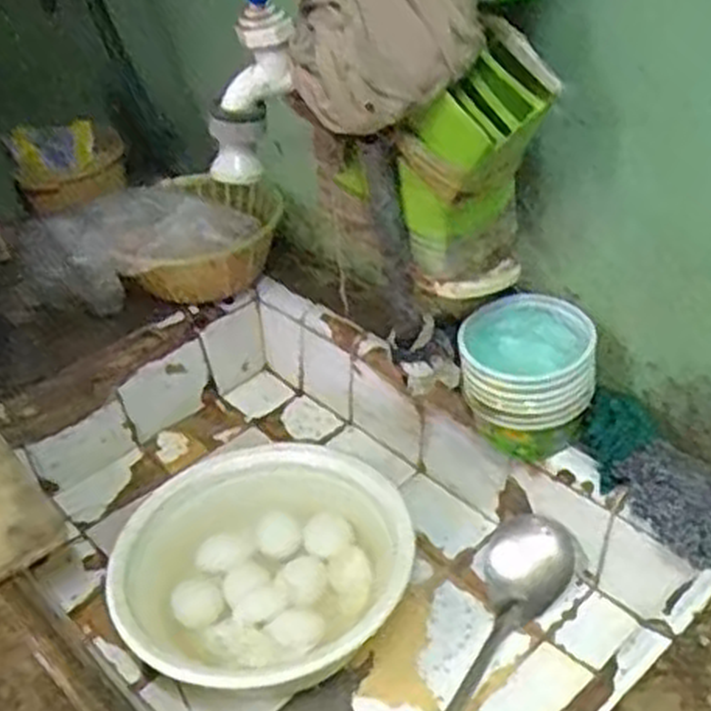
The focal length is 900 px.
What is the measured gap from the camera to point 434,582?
32.58 inches

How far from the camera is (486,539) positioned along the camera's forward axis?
84.6 cm

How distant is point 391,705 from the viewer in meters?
0.738

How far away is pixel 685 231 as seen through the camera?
0.666 m

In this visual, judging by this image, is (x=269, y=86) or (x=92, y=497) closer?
(x=269, y=86)

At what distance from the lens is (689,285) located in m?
0.694

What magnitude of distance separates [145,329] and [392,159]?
44.1 centimetres

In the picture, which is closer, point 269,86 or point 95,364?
point 269,86

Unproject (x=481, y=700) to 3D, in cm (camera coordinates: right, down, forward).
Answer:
(10.3, 28.2, 72.9)

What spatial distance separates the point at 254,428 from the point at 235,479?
0.184 meters

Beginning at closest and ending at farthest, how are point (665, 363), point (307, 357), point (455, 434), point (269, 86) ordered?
point (269, 86) → point (665, 363) → point (455, 434) → point (307, 357)

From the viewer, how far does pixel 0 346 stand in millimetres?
910

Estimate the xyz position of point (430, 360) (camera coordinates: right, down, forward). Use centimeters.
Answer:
(6.3, 0.4, 75.8)

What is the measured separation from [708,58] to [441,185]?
0.195 meters

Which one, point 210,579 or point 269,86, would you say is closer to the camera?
point 269,86

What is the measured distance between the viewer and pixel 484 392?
2.516ft

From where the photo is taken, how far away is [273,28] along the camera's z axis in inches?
22.34

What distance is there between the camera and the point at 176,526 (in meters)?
0.804

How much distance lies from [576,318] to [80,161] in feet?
2.180

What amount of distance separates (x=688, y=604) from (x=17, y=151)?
2.822ft

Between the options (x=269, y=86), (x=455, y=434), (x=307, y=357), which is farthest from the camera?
(x=307, y=357)

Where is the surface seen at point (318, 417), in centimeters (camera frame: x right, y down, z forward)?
(-4.1, 6.9, 100.1)

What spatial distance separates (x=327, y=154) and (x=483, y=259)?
151 mm
